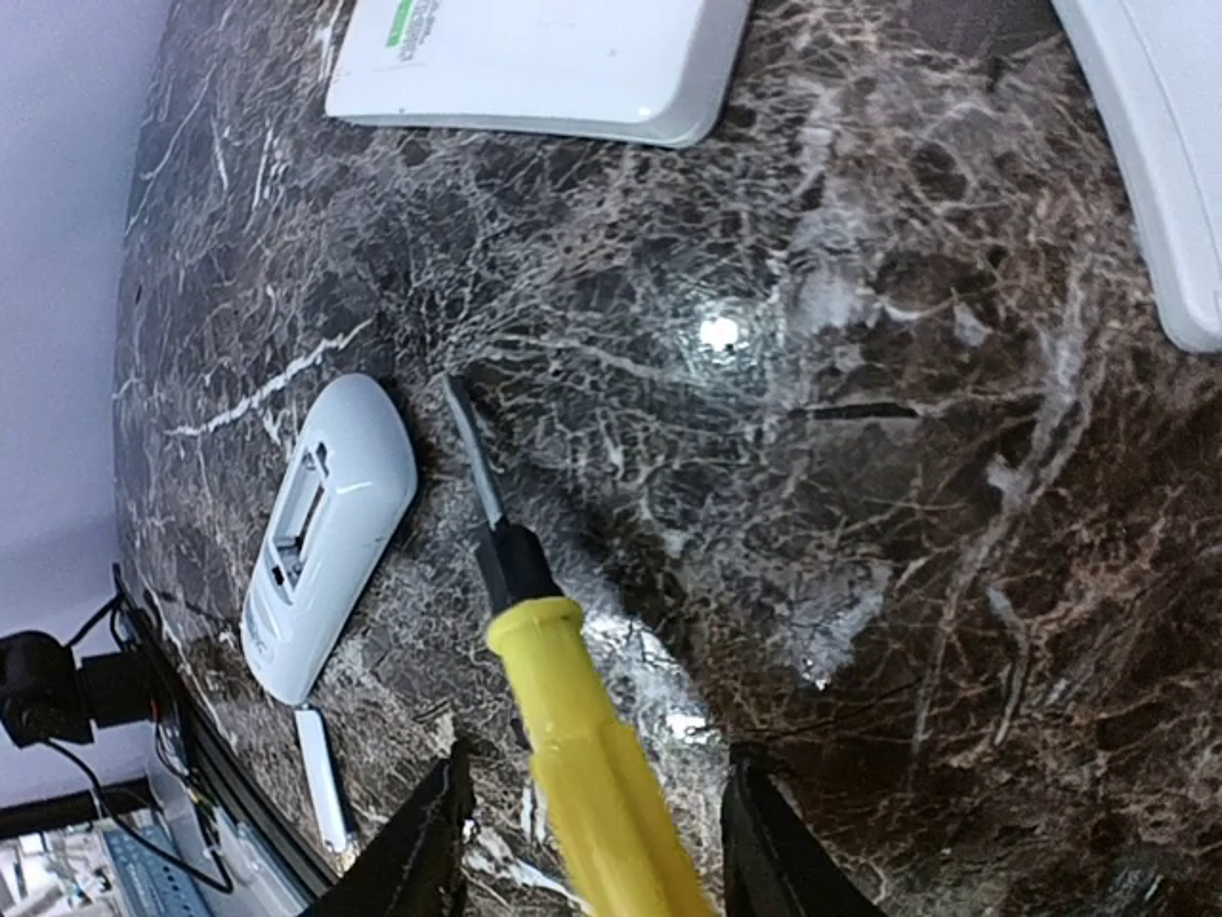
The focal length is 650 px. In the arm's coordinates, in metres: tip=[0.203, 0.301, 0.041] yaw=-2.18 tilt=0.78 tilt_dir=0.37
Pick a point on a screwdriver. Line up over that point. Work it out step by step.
Screwdriver: at (631, 868)
Where the gripper would land: (621, 775)
Gap right in the picture ≈ 0.006 m
Gap up in the picture ≈ -0.014 m
Picture right, in the arm's axes = (cos(yaw), sin(yaw)) = (cos(-2.18), sin(-2.18)) = (-0.572, -0.820)
Picture up, in the arm's axes = (-sin(yaw), cos(yaw)) = (0.820, -0.572)
Move = gap right × picture right + gap up × picture up = 0.006 × (-0.572, -0.820) + (-0.014) × (0.820, -0.572) = (-0.015, 0.003) m
Goal = tip + move = (0.203, 0.301) + (-0.015, 0.003) = (0.188, 0.304) m
Distance to move = √((-0.015)² + 0.003²) = 0.015 m
Lined up already (within 0.02 m)? 0.015 < 0.02, so yes
